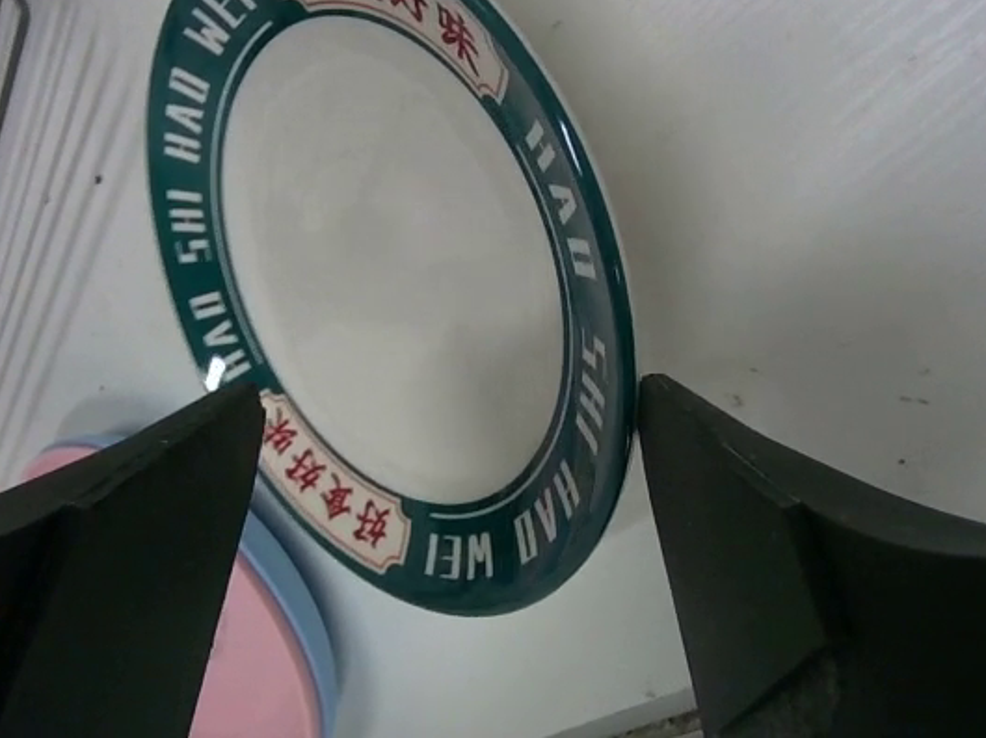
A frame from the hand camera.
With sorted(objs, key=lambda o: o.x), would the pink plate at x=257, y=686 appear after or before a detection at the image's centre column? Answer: before
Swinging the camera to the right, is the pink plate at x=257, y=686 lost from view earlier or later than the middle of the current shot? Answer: earlier
